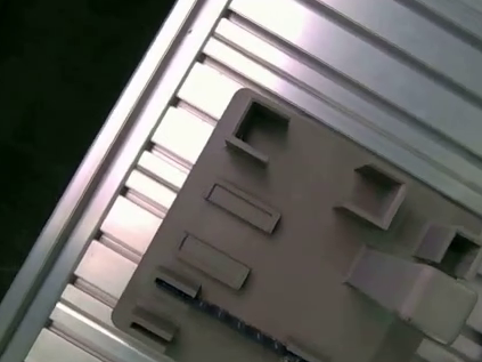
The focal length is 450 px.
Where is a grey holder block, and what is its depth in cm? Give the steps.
Location: (415, 291)
Opposite edges: (397, 314), (424, 264)
Apparent size = √((424 − 397)² + (314 − 264)²) = 57 px
Actual size ≈ 2.7 cm
Distance = focal length × actual size / apparent size = 450 × 2.7 / 57 = 21.3 cm
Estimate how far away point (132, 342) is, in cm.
35.0
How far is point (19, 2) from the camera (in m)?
1.145
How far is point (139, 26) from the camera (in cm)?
113.2
